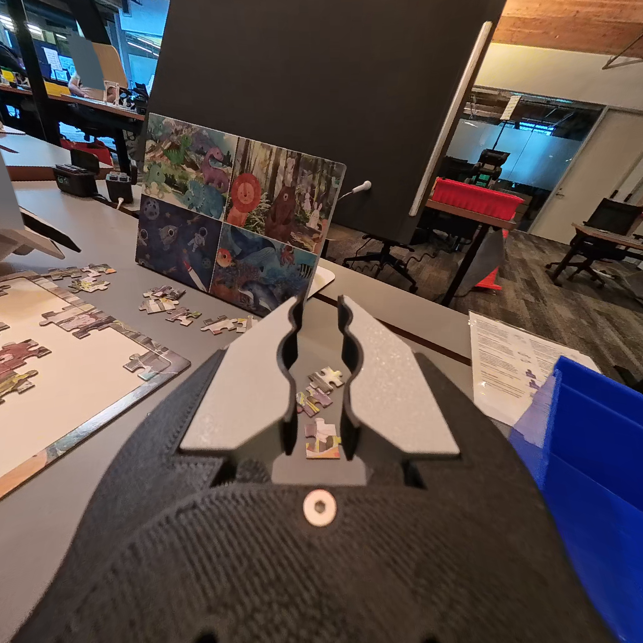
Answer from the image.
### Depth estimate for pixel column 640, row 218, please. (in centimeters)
Approximately 380.5 cm.

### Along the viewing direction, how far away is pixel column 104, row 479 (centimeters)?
Approximately 5.8 cm.

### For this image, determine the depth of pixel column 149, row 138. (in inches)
Approximately 15.4 in.

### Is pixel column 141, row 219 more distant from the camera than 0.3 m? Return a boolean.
True

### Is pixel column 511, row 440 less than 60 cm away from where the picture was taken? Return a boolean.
True

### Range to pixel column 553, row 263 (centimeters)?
Approximately 400.8 cm.

